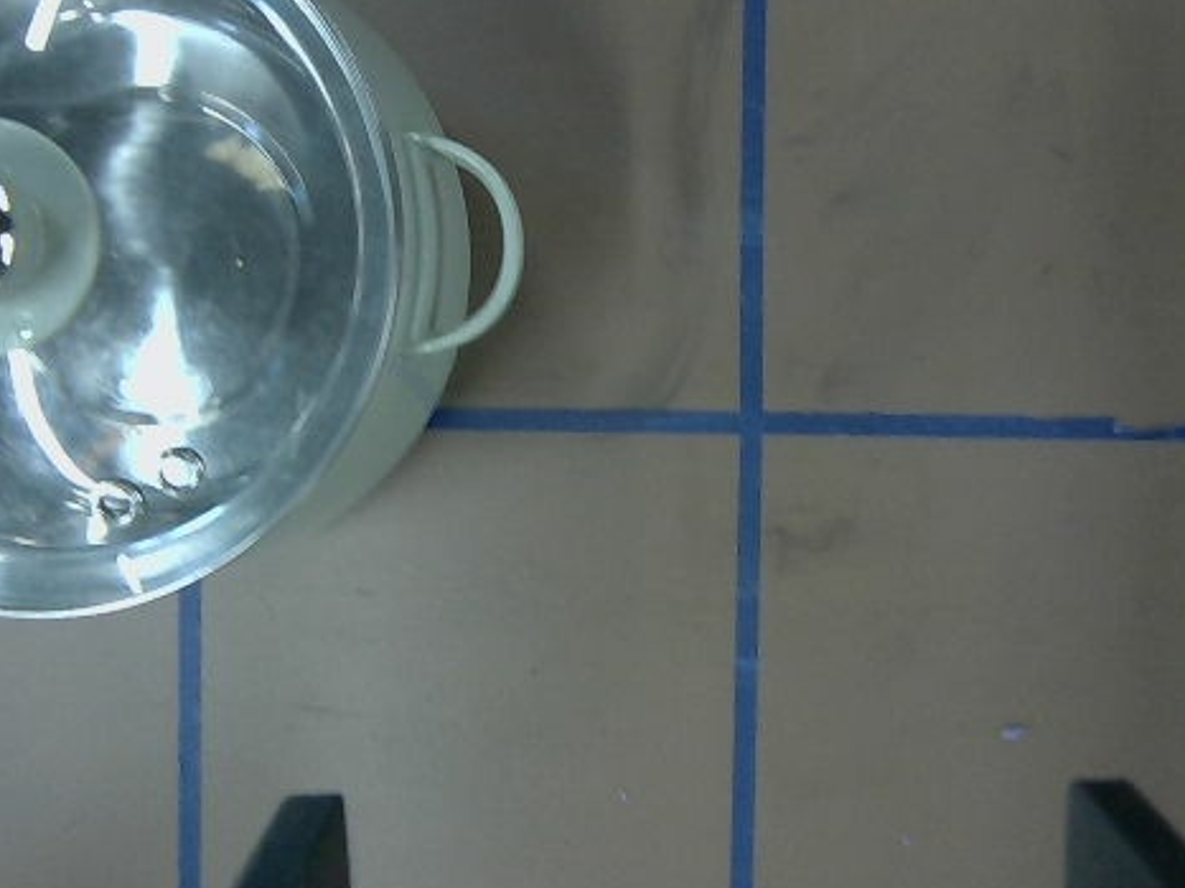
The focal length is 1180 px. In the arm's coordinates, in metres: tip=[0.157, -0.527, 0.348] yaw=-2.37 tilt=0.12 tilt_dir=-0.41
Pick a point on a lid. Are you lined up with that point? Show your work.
Lid: at (92, 209)
Spot straight below the gripper: (678, 521)
Offset right in the picture ≈ -0.174 m
Offset up in the picture ≈ 0.114 m
Picture right, in the arm's axes = (cos(yaw), sin(yaw)) = (cos(-2.37), sin(-2.37)) = (-0.717, -0.697)
Picture up, in the arm's axes = (-sin(yaw), cos(yaw)) = (0.697, -0.717)
Move = offset right * picture right + offset up * picture up = -0.174 * (-0.717, -0.697) + 0.114 * (0.697, -0.717) = (0.204, 0.040) m
Goal = tip + move = (0.157, -0.527) + (0.204, 0.040) = (0.361, -0.487) m
Distance to move = sqrt(0.204^2 + 0.040^2) = 0.208 m
Lined up (within 0.02 m)? 0.208 >= 0.02, so no
